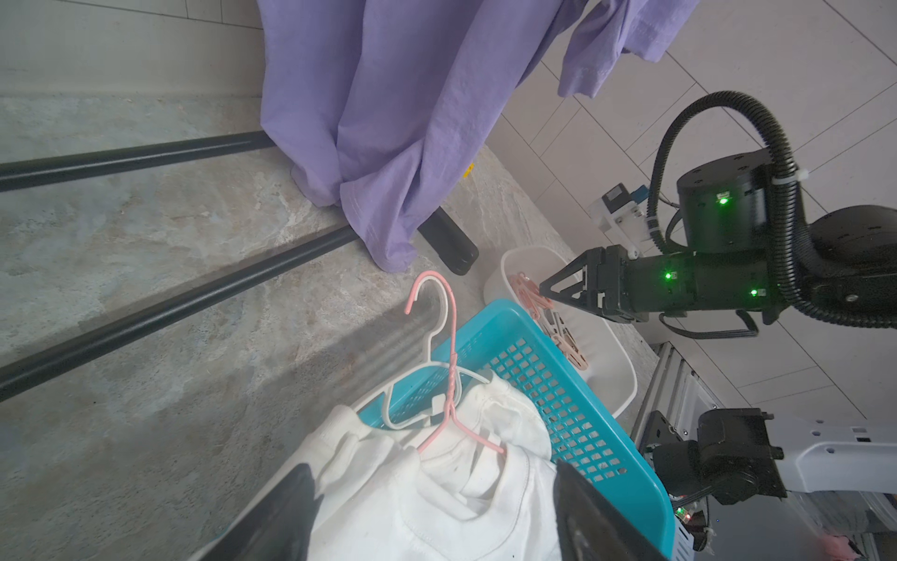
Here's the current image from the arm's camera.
Getting the TCP in line with the white garment seen at (x=459, y=501) takes 0.7 inches to the right and 5.2 inches down.
Moving straight along its axis, the tool tip reaches the level of the white garment seen at (x=459, y=501) after 2.9 inches.
Measured sideways from the fingers, the position of the teal basket seen at (x=502, y=341) is 3.0 inches to the right.
